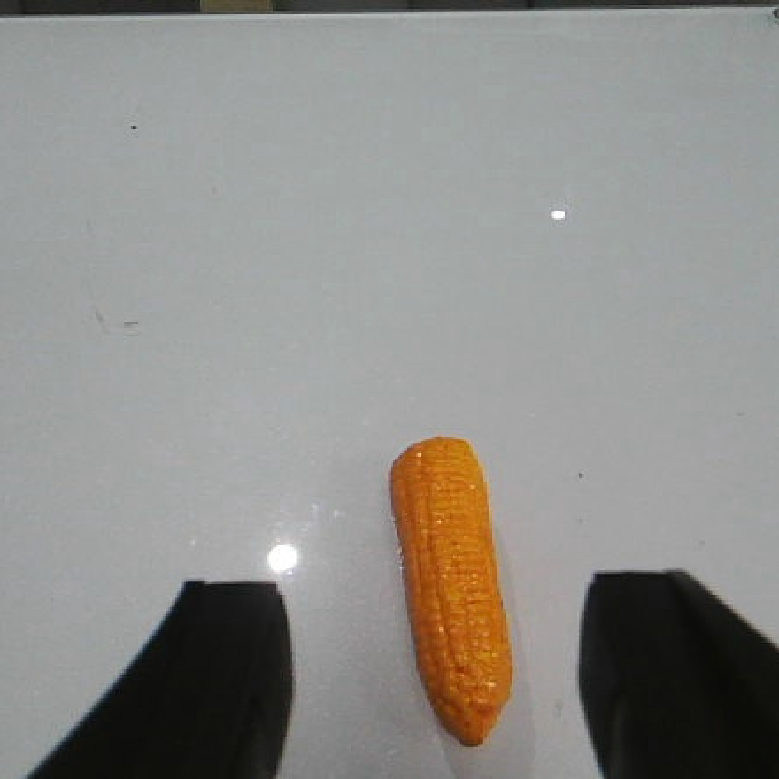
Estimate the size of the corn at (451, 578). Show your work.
Real span ~ 13.1 cm
Edge pixels: (430, 440), (477, 744)
Span in pixels = sqrt((477 - 430)**2 + (744 - 440)**2) = 308 px
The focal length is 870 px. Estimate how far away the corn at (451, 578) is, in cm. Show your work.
Distance = focal length * real span / span in pixels = 870 * 13.1 / 308 = 37.0 cm
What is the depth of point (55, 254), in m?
0.567
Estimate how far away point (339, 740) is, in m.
0.354
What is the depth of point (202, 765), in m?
0.078
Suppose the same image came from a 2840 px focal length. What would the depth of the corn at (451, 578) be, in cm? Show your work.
Distance = focal length * real span / span in pixels = 2840 * 13.1 / 308 = 120.8 cm
